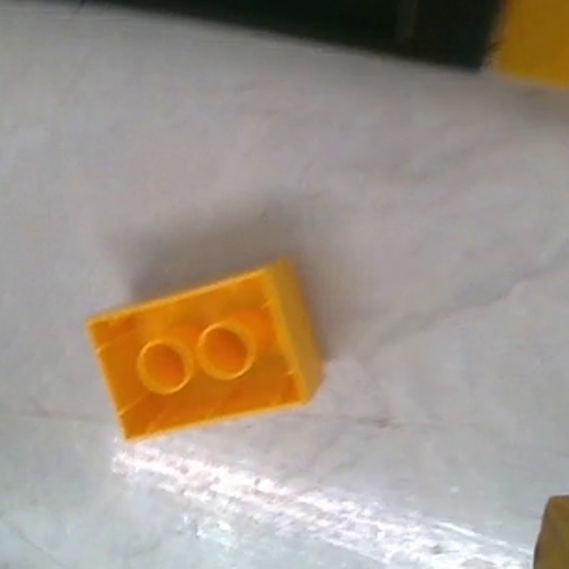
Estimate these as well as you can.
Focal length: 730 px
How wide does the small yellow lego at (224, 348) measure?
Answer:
3cm
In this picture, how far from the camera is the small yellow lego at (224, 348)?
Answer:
17cm
